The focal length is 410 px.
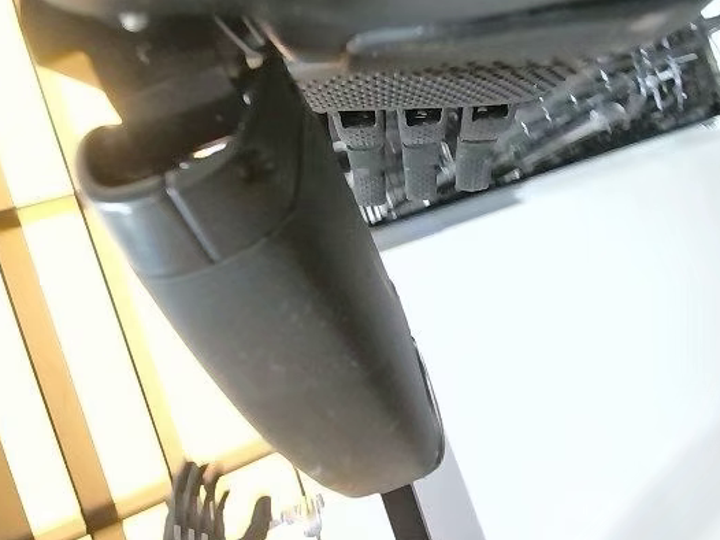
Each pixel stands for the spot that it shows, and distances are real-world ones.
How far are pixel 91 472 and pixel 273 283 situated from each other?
1.19 metres

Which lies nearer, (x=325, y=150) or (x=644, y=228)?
(x=325, y=150)

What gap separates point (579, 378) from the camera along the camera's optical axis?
387mm

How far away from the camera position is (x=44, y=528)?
0.95 meters

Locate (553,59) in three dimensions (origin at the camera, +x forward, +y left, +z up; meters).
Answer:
(0.064, -0.031, 0.033)

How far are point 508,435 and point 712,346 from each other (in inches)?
10.93

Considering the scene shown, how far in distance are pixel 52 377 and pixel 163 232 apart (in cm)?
118.9

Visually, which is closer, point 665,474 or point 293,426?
point 293,426

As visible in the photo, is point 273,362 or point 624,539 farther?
point 624,539

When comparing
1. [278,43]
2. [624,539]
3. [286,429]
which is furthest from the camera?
[624,539]

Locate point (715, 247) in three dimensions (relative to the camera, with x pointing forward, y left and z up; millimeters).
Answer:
(462, -423, 27)

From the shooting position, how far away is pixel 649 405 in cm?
40.0

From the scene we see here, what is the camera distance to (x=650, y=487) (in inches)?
15.09

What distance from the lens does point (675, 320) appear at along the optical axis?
0.43 metres

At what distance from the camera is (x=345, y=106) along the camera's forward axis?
9.6cm

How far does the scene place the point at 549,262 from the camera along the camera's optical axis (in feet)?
1.32

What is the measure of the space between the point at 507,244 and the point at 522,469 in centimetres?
20.7

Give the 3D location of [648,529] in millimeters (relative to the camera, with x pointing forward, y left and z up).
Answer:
(373, -277, -250)

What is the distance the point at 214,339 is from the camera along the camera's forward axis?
0.206ft

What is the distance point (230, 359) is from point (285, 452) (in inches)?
1.13

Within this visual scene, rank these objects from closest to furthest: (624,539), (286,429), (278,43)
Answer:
1. (278,43)
2. (286,429)
3. (624,539)

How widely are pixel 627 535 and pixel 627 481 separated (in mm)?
47

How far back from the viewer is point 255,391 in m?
0.07
